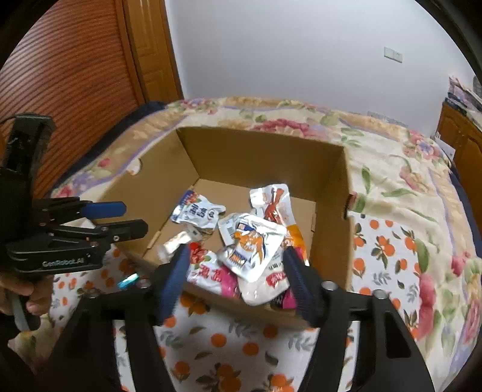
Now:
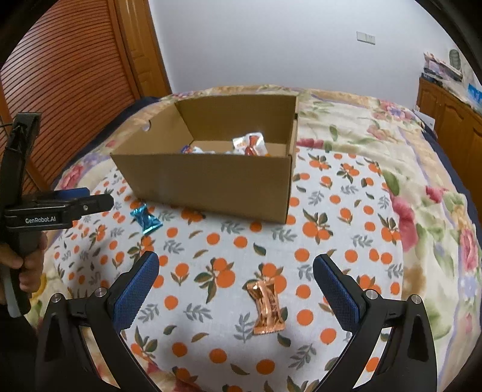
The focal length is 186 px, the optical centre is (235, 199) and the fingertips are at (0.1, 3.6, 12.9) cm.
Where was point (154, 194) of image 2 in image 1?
[148, 262]
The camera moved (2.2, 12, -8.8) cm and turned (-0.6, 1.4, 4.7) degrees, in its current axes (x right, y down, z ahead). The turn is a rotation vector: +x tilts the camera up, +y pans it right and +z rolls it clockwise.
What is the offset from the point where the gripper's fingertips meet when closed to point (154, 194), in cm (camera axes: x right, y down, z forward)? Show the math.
Match in image 1: (148, 262)
Lens distortion: too large to triangulate
Estimated depth: about 32.3 cm
Right of the camera: about -15.1 cm
Down from the camera: about -1.0 cm
Offset = (right, down, depth) - fingertips = (-15.1, -1.0, 32.3) - (0.1, 3.6, 12.9) = (-15.2, -4.6, 19.4) cm
Between the fingers? no
